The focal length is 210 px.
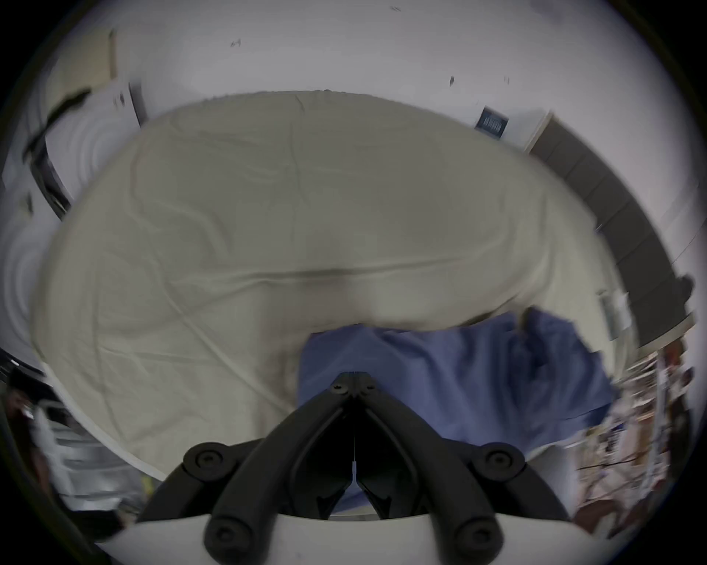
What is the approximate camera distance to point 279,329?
179 mm

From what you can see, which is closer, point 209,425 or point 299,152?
point 209,425

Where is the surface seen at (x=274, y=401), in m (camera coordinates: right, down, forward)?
(-0.066, 0.098, 0.149)

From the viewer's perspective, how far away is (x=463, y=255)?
0.735ft

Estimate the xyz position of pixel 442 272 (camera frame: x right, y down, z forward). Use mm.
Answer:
(96, -11, 212)

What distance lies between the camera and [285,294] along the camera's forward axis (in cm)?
19.3

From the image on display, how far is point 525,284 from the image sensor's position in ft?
0.699

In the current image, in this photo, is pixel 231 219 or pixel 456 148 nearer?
pixel 231 219

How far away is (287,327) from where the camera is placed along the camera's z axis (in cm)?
18.0

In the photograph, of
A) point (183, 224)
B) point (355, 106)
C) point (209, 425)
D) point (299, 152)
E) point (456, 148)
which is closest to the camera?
point (209, 425)

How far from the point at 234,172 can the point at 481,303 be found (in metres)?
0.403

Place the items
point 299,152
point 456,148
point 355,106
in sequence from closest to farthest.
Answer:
point 299,152 → point 456,148 → point 355,106

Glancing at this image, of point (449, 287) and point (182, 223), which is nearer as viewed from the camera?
point (449, 287)

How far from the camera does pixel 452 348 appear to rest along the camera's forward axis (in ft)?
0.537

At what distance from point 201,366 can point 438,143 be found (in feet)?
1.788

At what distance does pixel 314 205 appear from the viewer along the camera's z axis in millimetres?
245

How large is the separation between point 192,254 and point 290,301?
0.506 ft

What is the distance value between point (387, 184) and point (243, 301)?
23.6cm

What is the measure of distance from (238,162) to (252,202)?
13.5 centimetres

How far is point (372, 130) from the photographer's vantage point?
0.364 meters

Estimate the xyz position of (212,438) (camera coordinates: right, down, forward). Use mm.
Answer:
(-128, 141, 125)

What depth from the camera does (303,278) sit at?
0.201m

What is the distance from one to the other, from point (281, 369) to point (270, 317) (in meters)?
0.049
